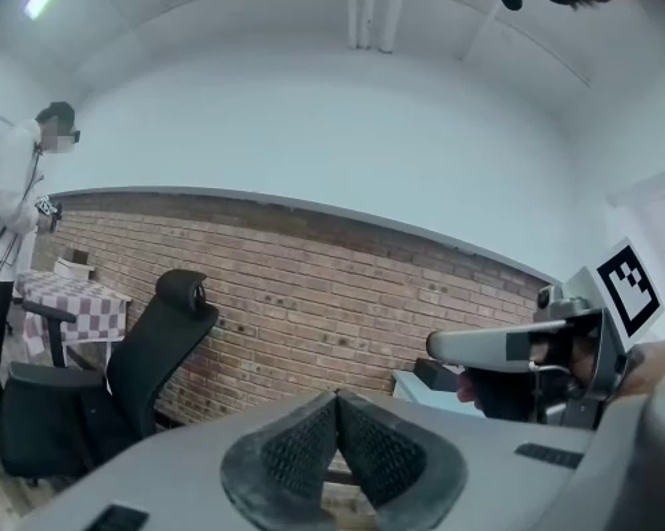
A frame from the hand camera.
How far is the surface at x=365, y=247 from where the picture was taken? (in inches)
39.2in.

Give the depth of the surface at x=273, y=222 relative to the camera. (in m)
1.017m.

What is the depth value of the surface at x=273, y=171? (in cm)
91.4cm.

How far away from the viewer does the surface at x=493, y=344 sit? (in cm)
11.3cm.

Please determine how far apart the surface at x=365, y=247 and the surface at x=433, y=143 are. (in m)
0.683m.

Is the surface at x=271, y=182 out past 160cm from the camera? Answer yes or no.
No.

